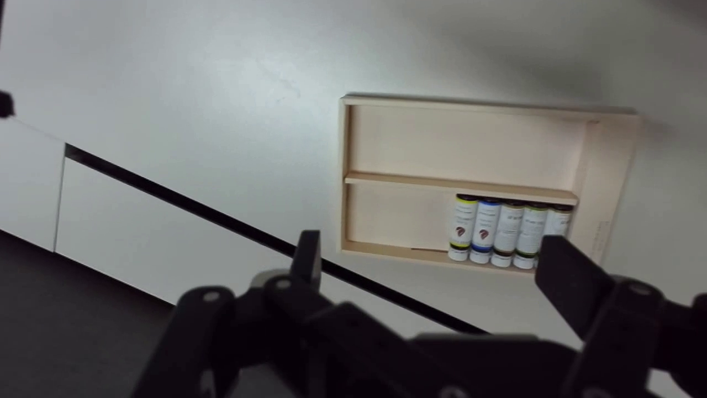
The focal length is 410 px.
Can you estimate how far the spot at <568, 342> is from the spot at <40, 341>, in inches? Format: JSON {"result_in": 26.4}
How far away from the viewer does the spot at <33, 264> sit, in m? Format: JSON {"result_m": 0.577}
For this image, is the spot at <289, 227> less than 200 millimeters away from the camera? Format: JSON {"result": false}
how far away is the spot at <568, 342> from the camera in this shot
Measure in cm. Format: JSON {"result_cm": 50.8}
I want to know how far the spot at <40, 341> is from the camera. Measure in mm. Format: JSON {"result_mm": 519}
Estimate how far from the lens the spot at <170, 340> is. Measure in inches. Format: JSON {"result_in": 3.6}
